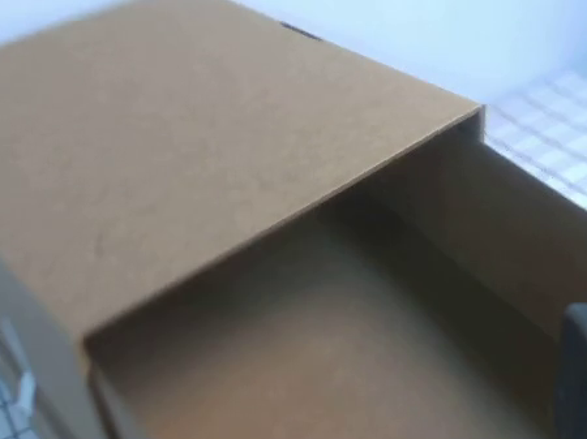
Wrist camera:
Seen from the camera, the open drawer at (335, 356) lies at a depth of 0.54 m.
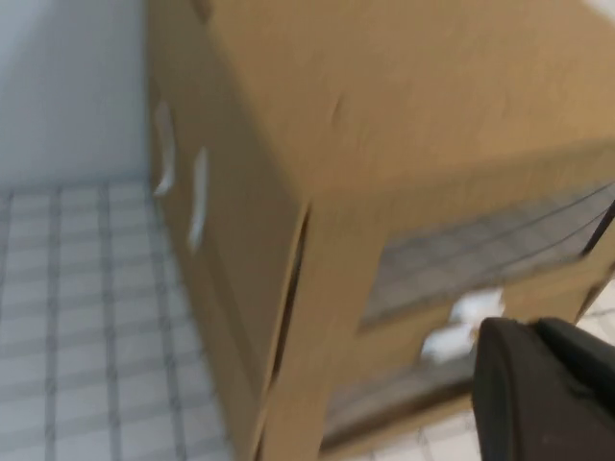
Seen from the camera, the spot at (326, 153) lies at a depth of 0.28 m.
